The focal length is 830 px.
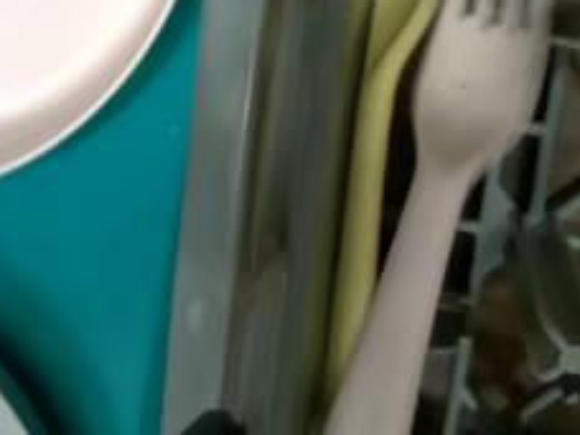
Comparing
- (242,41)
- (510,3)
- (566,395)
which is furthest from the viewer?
(566,395)

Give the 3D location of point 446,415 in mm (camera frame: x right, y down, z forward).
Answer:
(41, 51, 216)

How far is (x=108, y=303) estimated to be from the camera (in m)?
0.242

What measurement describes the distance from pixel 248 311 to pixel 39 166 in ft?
0.395

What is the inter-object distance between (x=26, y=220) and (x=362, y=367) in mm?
109

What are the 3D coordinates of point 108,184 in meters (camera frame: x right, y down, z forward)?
(-0.049, -0.010, 0.234)

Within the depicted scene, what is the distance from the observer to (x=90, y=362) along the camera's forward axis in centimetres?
24.7

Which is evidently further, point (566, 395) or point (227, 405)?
point (566, 395)

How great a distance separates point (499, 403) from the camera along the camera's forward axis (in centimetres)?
21.6

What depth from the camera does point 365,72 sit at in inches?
7.02

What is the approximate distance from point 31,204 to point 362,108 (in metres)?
0.108

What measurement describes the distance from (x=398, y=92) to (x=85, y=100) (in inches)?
3.33

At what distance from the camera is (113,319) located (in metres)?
0.242

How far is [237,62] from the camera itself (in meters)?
0.118

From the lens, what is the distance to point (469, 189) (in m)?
0.183

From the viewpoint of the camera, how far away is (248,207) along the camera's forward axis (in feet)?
0.413

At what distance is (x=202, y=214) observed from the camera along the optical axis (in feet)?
0.408

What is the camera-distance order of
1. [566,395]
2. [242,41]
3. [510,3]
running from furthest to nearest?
[566,395]
[510,3]
[242,41]

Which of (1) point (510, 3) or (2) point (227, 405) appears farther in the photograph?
(1) point (510, 3)

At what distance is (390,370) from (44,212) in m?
0.111

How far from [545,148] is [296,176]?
0.245 feet

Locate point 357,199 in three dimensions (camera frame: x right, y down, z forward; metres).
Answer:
(0.015, -0.004, 0.183)
